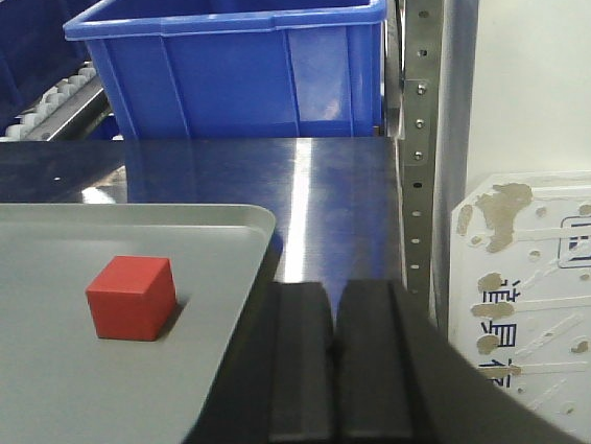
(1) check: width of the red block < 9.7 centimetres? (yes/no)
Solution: Yes.
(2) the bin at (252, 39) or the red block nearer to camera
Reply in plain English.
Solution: In the depth comparison of the bin at (252, 39) and the red block, the closer one is the red block.
